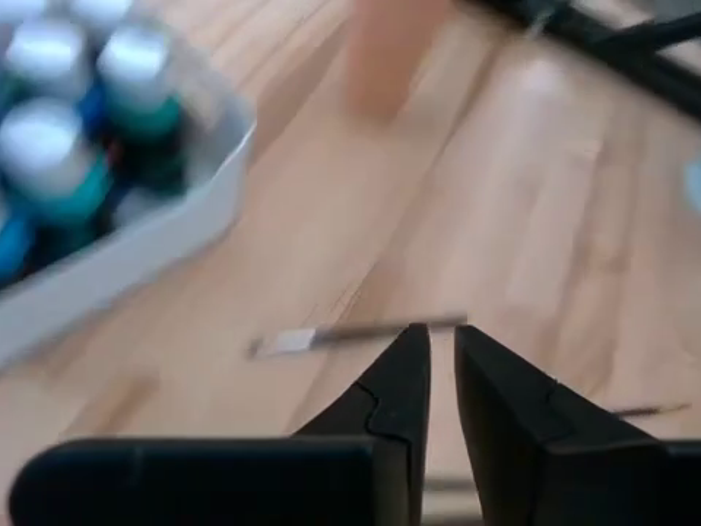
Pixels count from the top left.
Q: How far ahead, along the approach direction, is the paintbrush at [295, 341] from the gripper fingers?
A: 0.155 m
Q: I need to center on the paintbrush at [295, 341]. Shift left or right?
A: Left
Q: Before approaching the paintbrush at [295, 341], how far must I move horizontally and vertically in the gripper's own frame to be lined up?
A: 0.074 m left / 0.083 m down
